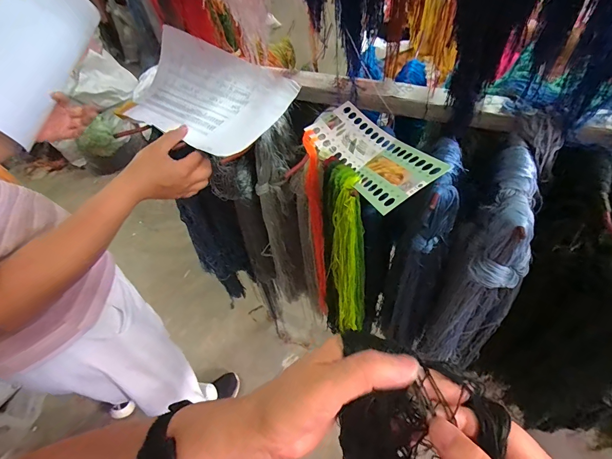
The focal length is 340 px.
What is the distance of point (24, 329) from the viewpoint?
23.28 inches

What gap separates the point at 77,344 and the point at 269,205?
452mm

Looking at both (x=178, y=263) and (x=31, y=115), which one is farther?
(x=178, y=263)

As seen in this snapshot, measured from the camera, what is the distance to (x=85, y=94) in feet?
6.846

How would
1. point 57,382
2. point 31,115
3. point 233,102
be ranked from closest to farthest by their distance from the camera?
point 233,102
point 57,382
point 31,115

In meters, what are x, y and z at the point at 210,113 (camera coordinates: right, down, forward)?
(-0.172, -0.208, 0.607)

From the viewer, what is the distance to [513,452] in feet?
0.695

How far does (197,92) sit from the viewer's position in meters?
0.628

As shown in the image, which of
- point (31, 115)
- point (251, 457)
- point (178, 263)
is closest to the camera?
point (251, 457)

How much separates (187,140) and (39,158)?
7.494ft

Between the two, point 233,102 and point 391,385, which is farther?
point 233,102

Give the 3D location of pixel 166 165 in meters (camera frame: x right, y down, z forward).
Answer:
(-0.208, -0.095, 0.503)

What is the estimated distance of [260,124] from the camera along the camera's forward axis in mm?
561

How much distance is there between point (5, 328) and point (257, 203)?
47.8cm

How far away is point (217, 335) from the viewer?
1.527 meters

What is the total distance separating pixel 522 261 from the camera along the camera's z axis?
459mm

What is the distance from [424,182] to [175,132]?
0.370 metres

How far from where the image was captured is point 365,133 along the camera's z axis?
52.2 cm

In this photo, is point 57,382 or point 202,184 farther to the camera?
point 57,382

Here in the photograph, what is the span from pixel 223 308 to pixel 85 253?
1130 millimetres

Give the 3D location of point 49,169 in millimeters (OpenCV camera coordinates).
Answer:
(-1719, -400, 2266)

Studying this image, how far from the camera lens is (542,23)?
0.445m

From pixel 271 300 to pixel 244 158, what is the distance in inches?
19.07
